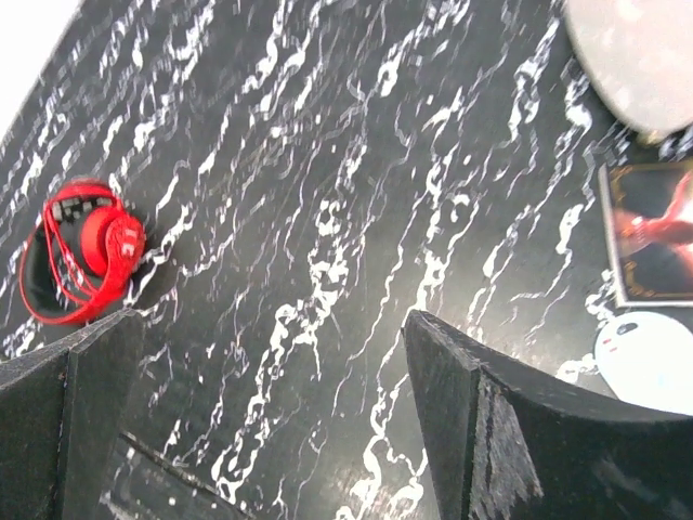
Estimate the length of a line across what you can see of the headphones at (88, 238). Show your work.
Real span ~ 19.3 cm
Opposite edges: (48, 323), (112, 191)
Apparent span = sqrt((112 - 48)**2 + (323 - 191)**2) = 147 px
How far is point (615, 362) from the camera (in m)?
0.426
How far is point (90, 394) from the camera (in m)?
0.112
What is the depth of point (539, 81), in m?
0.520
